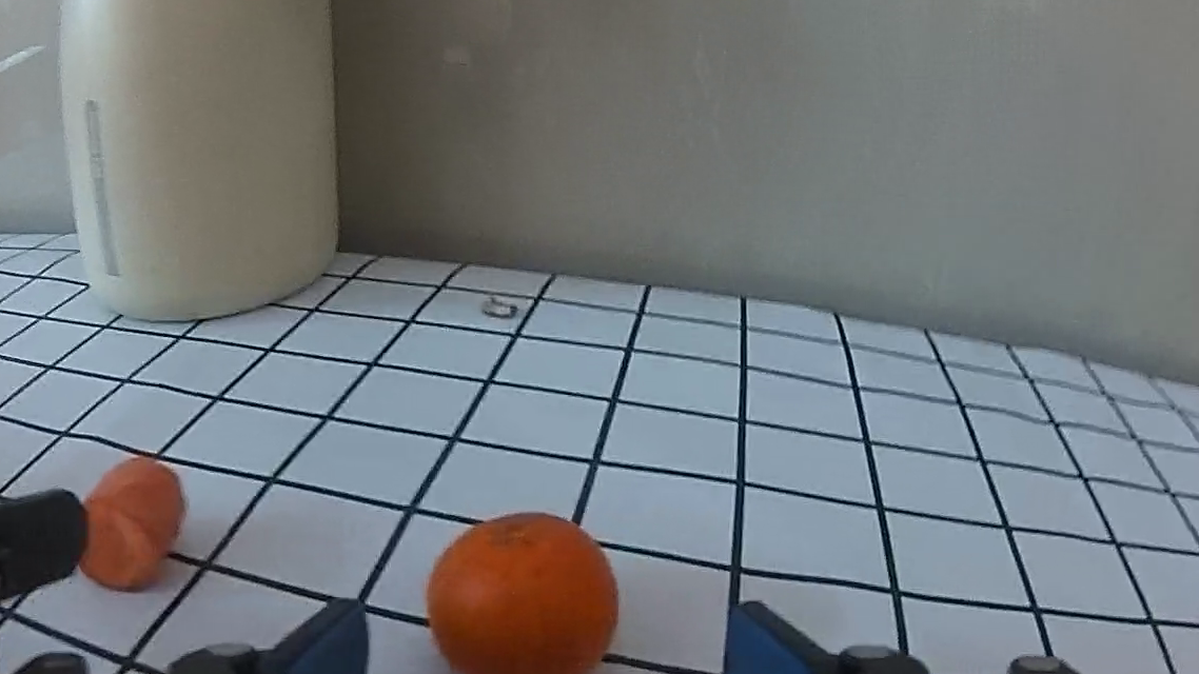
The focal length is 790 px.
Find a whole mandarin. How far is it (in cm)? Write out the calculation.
Position in the image: (524, 603)
Opposite edges: (432, 637), (614, 576)
Size in the image = √((614 - 432)² + (637 - 576)²) = 192 px
Physical size ≈ 4.1 cm
Distance = focal length · physical size / size in the image = 790 · 4.1 / 192 = 16.9 cm
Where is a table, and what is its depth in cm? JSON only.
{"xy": [990, 472], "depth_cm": 26.3}
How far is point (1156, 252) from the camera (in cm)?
32.5
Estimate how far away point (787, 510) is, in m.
0.242
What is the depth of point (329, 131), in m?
0.344
